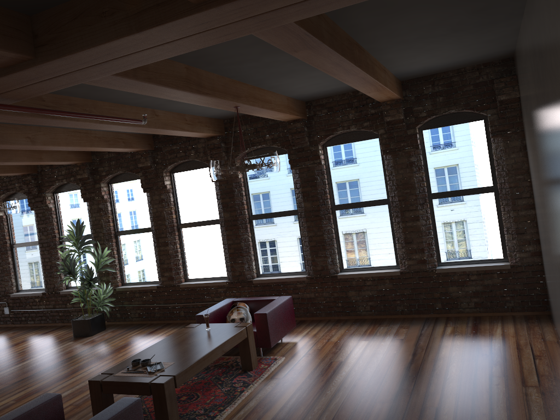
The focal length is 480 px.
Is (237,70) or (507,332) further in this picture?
(507,332)

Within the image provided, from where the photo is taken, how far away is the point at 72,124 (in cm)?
526

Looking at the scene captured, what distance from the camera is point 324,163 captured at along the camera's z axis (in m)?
7.56

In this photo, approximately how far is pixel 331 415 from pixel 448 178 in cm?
386

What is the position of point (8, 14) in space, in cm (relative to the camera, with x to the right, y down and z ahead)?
(-160, -102, 286)

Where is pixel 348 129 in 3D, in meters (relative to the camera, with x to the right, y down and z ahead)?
(1.02, -0.86, 7.22)

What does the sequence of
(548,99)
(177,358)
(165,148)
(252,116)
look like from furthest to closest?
(165,148) → (252,116) → (177,358) → (548,99)

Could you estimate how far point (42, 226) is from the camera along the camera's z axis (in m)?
9.89

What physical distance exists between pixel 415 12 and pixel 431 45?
48.9 inches

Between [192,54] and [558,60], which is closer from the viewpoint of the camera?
[558,60]

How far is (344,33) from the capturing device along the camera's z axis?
417 centimetres

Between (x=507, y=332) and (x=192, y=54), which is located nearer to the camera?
(x=192, y=54)

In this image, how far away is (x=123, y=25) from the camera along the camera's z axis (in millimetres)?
2723

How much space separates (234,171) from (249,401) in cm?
239

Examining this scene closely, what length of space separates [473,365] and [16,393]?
219 inches

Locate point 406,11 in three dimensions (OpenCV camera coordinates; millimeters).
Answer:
(1016, -1421, 3904)

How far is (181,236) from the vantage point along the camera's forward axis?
8.75m

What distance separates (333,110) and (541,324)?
3.96 metres

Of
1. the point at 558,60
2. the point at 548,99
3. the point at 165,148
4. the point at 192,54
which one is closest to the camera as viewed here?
the point at 558,60

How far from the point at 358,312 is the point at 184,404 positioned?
10.5ft

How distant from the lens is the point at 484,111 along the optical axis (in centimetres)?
647

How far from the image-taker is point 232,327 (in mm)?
5786

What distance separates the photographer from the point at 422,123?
688 centimetres
